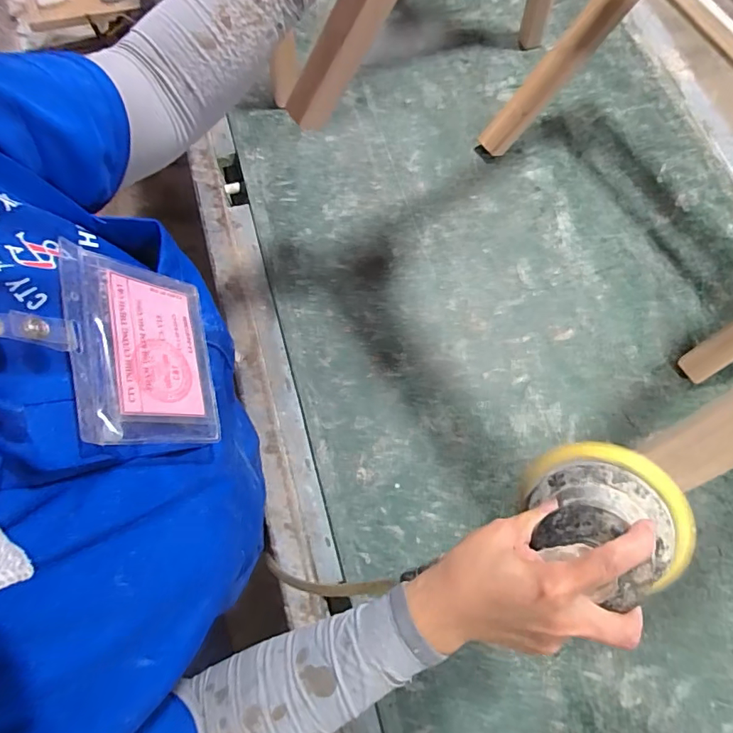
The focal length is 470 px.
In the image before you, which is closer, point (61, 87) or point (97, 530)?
point (97, 530)

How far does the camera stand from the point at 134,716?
216 millimetres

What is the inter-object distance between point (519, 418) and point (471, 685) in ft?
1.131

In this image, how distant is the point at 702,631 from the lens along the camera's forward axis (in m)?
0.595

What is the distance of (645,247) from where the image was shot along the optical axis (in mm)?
772

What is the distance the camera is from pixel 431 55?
90.7 cm

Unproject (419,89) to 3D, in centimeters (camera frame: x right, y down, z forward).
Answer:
(9.9, -51.8, 87.2)

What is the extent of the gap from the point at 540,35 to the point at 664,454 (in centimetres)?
89.3

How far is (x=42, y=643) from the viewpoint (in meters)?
0.187

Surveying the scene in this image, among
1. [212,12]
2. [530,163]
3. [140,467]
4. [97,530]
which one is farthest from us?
[530,163]

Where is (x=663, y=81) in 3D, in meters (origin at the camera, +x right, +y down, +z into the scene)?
(0.563, -0.541, 0.885)

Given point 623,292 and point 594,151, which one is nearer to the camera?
point 623,292

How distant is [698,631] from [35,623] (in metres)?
0.730

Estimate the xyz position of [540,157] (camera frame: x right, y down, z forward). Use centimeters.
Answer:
(30.8, -37.0, 82.6)

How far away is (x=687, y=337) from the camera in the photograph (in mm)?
729

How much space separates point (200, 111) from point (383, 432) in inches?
17.50

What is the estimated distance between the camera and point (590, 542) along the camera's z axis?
11.47 inches

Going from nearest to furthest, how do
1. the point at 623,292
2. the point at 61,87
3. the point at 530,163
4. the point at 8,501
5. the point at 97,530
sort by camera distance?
1. the point at 8,501
2. the point at 97,530
3. the point at 61,87
4. the point at 623,292
5. the point at 530,163

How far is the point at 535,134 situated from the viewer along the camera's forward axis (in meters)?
0.844

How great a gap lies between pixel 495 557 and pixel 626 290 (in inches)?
24.22

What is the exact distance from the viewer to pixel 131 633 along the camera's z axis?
0.219 meters

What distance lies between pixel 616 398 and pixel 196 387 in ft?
2.079

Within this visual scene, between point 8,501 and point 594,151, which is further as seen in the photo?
point 594,151
